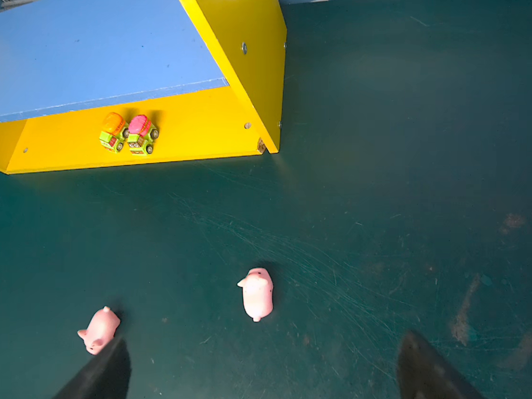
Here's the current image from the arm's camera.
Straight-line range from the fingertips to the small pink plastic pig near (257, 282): 23.7 cm.
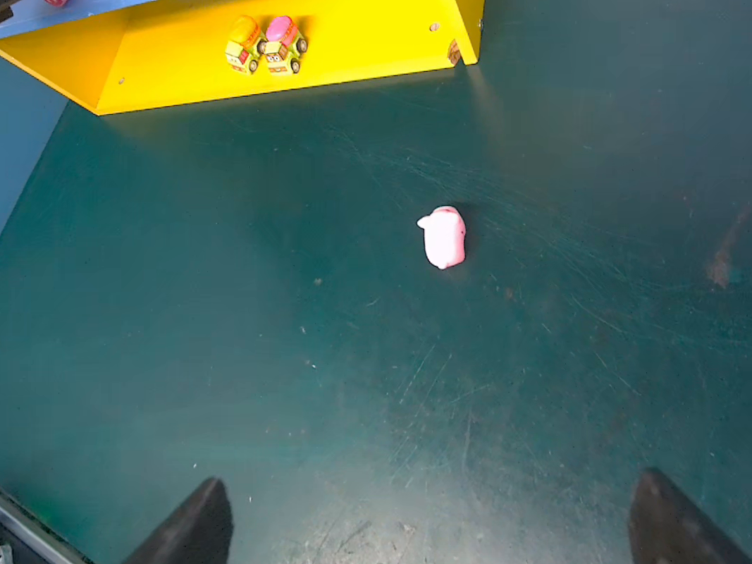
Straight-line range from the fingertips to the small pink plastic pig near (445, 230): 26.5 cm.
